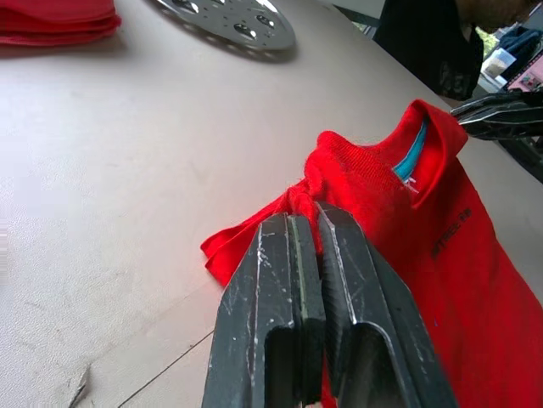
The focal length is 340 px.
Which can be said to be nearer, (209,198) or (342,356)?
(342,356)

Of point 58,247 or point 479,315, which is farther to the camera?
point 479,315

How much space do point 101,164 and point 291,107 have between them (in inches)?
7.46

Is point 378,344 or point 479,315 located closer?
point 378,344

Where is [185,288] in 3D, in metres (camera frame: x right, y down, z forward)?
(-0.040, 0.040, 0.155)

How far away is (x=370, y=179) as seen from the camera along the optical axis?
0.124 metres

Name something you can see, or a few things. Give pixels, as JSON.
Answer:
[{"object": "t-shirt", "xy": [399, 230]}]

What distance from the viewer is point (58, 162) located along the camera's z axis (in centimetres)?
16.7

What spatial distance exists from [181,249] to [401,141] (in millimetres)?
119

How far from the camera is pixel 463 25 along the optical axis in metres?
0.838

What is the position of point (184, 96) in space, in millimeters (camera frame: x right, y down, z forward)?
(-66, -80, 251)

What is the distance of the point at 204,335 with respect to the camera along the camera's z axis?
14.5 cm

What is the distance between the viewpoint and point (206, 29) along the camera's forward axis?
12.41 inches

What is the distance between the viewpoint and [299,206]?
4.09 inches

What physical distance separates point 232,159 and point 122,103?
0.261 feet

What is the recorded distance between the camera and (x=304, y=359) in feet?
0.201

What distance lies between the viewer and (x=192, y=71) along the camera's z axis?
27.6 cm
